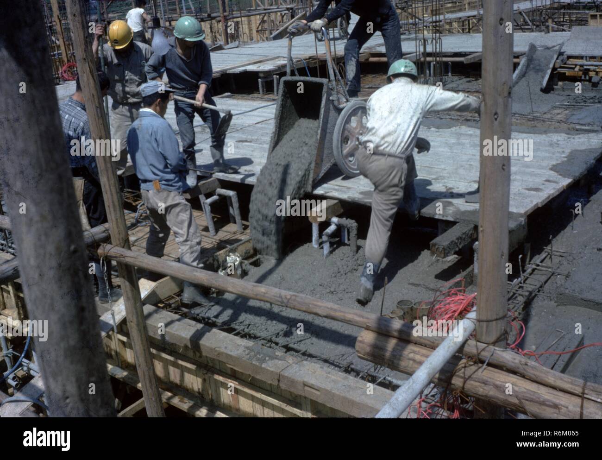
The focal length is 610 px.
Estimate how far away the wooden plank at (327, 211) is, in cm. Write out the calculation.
Edge pixels: (307, 216), (342, 204)
Actual size ≈ 40.1 cm
Apparent size = sqrt((342 - 307)^2 + (216 - 204)^2) = 37 px
Distance = focal length * actual size / apparent size = 610 * 40.1 / 37 = 661.1 cm
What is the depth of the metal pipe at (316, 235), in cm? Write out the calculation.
Edge pixels: (315, 222), (316, 248)
Actual size ≈ 28.6 cm
Apparent size = sqrt((316 - 315)^2 + (248 - 222)^2) = 26 px
Distance = focal length * actual size / apparent size = 610 * 28.6 / 26 = 671.0 cm
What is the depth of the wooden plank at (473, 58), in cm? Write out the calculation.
Edge pixels: (463, 59), (482, 56)
Actual size ≈ 36.6 cm
Apparent size = sqrt((482 - 463)^2 + (59 - 56)^2) = 19 px
Distance = focal length * actual size / apparent size = 610 * 36.6 / 19 = 1175.1 cm
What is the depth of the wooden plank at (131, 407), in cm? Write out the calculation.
Edge pixels: (118, 416), (144, 399)
Actual size ≈ 28.8 cm
Apparent size = sqrt((144 - 118)^2 + (416 - 399)^2) = 31 px
Distance = focal length * actual size / apparent size = 610 * 28.8 / 31 = 566.7 cm
